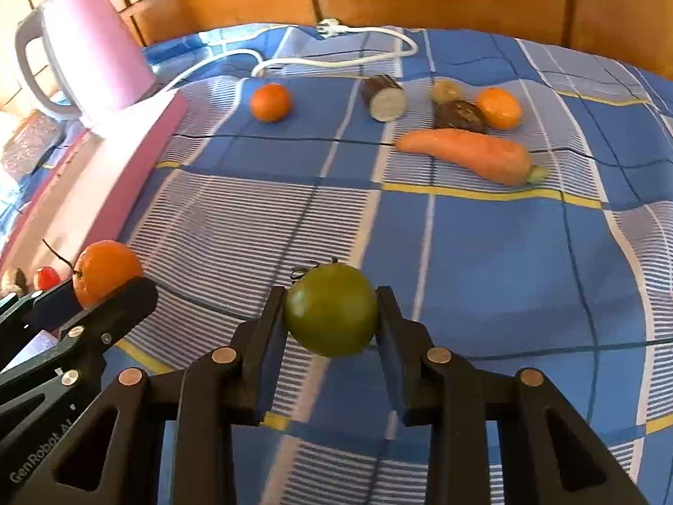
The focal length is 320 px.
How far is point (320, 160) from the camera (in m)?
0.236
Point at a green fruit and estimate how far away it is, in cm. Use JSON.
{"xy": [332, 305], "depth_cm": 9.8}
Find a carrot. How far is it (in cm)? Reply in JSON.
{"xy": [501, 160], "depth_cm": 17.4}
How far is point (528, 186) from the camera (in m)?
0.182
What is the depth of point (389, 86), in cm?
23.7
